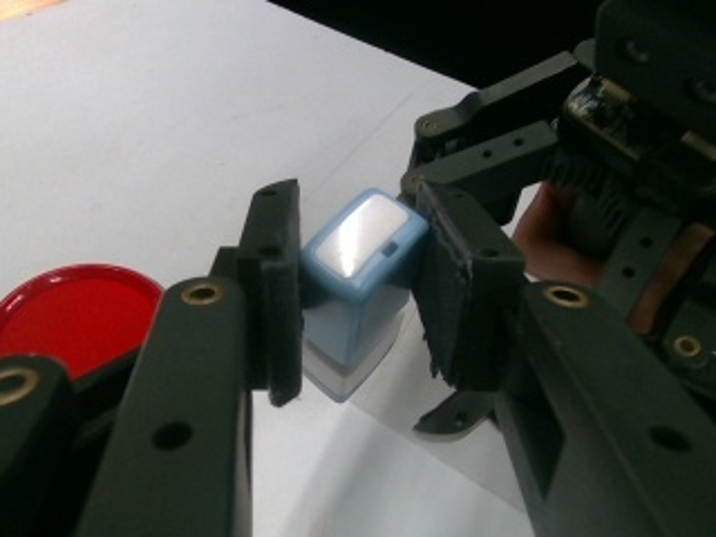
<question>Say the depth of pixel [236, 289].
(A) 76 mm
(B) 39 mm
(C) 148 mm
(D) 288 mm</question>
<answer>A</answer>
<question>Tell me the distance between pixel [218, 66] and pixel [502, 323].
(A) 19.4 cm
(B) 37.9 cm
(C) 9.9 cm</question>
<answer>B</answer>
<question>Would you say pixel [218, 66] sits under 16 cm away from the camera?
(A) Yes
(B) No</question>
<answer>B</answer>
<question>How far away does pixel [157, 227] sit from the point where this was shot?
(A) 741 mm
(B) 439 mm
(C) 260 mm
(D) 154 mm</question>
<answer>C</answer>
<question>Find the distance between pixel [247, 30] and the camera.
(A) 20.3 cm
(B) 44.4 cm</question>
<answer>B</answer>
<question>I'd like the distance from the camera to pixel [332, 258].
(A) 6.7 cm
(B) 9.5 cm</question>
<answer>B</answer>
